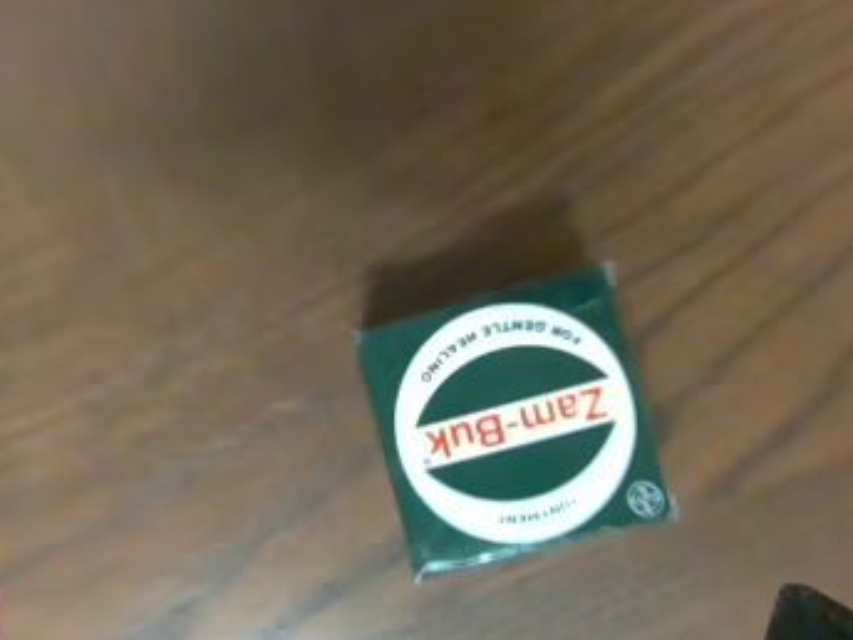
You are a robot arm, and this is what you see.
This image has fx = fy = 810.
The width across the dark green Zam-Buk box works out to 6.0 cm.
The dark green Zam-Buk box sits 18.6 cm from the camera.
